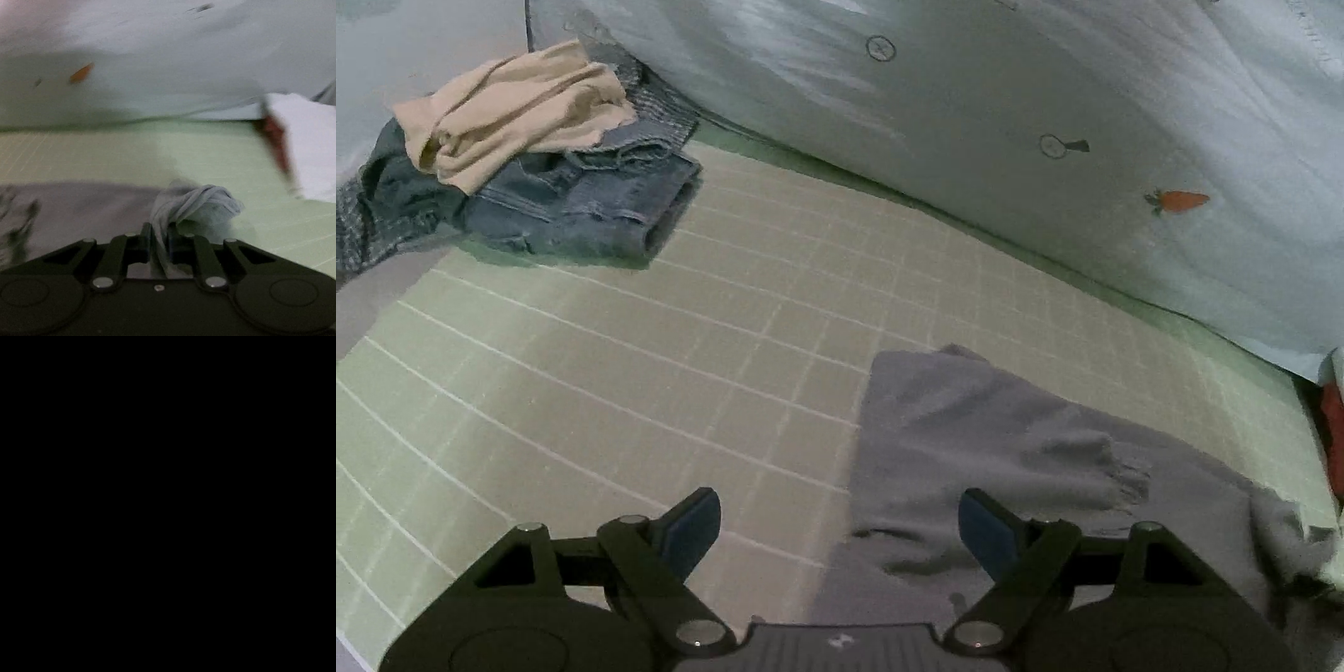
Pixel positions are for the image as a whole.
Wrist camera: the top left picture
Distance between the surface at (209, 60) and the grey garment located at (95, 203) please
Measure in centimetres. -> 39.4 cm
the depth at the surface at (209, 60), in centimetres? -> 39.5 cm
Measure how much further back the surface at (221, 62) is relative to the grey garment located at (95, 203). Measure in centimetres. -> 12.0 cm
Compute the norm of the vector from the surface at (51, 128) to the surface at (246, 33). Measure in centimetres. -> 57.7 cm
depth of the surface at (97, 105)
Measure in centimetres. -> 43.0 cm
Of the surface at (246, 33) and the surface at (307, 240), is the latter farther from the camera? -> no
